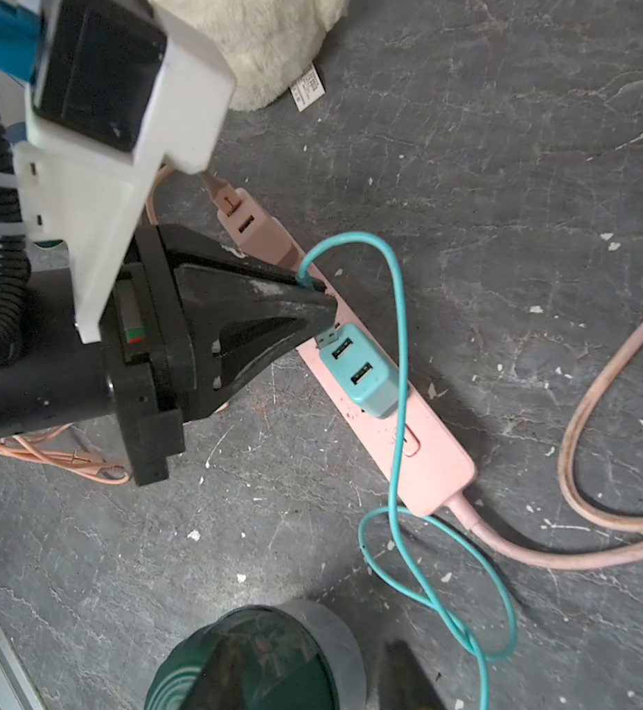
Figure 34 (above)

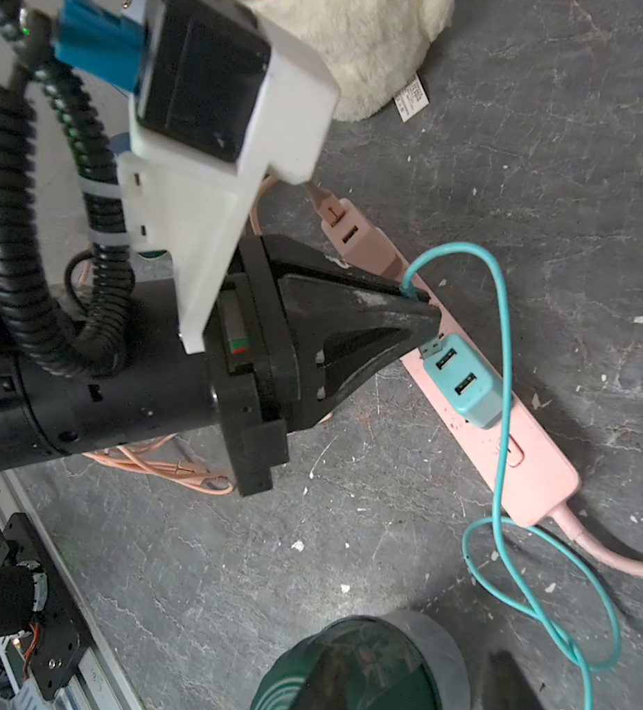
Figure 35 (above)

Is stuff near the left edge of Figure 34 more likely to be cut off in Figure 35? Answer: no
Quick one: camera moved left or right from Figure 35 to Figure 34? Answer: right
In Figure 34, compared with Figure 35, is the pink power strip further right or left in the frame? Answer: left
